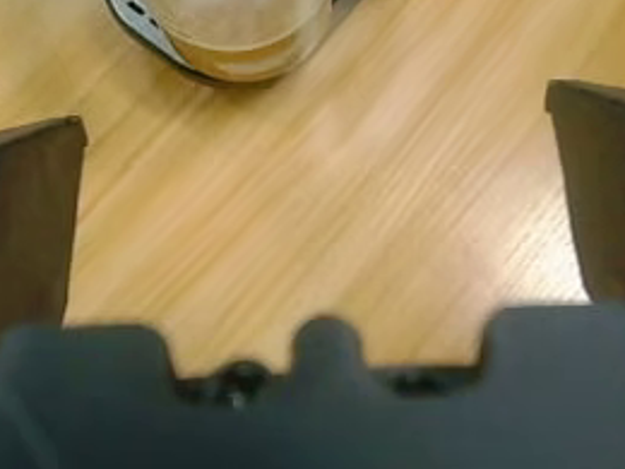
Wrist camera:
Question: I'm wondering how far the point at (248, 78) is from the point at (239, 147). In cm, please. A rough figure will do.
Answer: 3 centimeters.

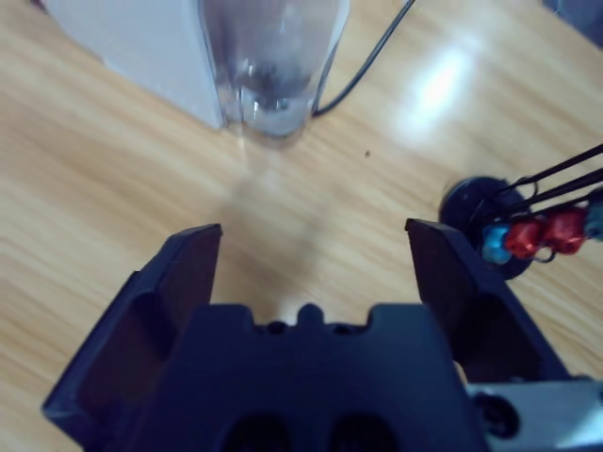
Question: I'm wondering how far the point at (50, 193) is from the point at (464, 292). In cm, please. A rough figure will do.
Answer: 30 centimeters.

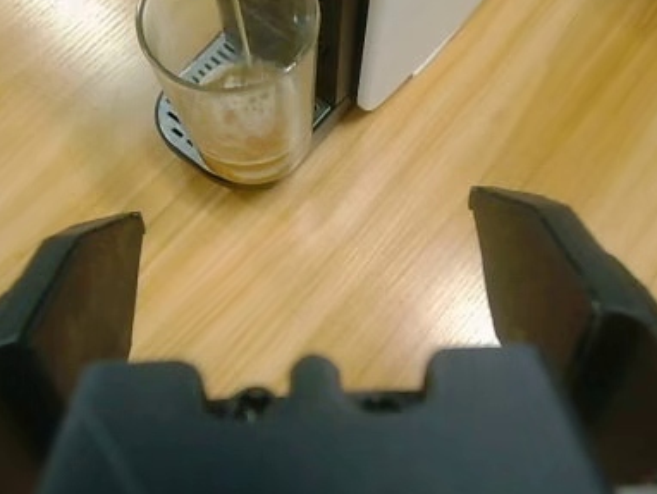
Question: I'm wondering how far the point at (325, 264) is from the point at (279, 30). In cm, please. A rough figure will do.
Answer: 12 centimeters.

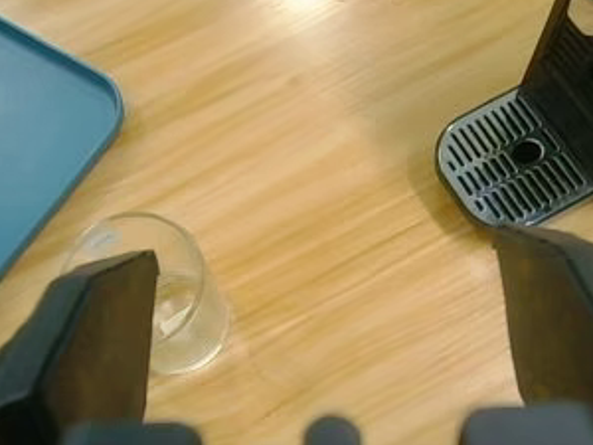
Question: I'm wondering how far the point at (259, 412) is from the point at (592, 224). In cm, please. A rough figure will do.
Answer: 23 centimeters.

